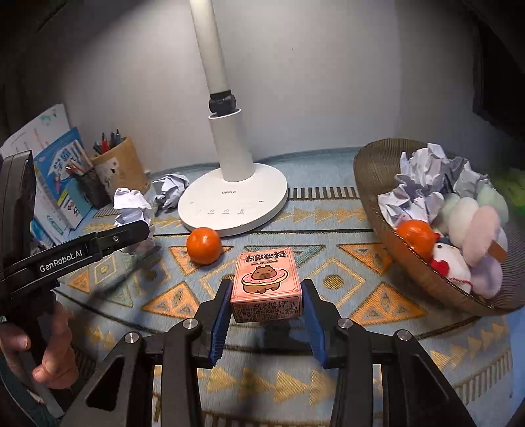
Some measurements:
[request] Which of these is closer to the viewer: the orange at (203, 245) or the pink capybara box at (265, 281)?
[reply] pink capybara box
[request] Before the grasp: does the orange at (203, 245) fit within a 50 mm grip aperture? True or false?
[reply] true
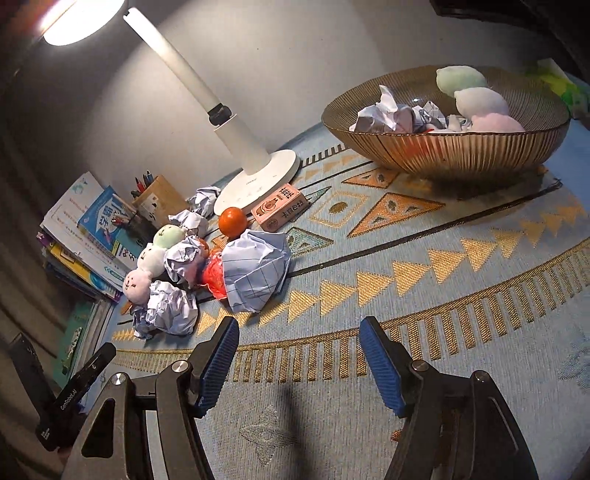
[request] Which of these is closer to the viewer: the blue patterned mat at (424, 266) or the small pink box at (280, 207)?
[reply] blue patterned mat
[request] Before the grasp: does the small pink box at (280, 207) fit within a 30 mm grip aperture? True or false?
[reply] false
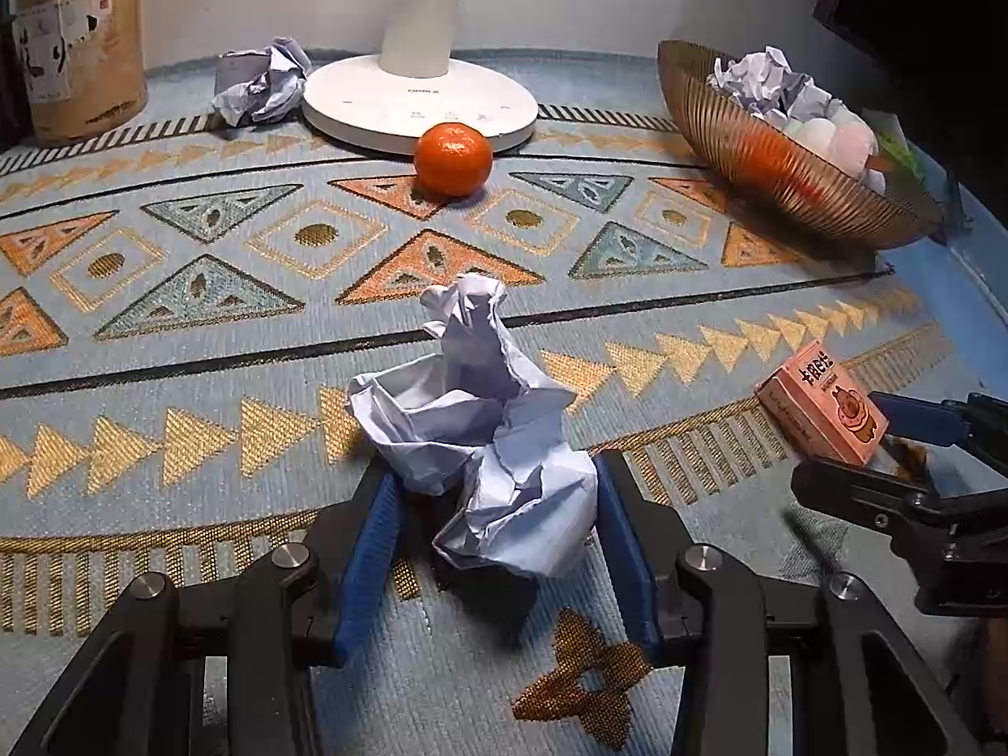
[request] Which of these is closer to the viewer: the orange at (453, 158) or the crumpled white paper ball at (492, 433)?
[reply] crumpled white paper ball
